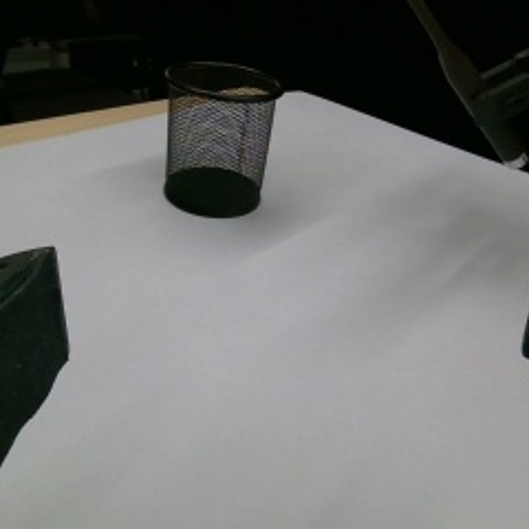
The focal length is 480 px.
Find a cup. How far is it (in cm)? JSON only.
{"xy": [214, 95], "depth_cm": 32.5}
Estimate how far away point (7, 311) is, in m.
0.074
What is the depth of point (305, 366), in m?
0.267
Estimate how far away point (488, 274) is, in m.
0.378
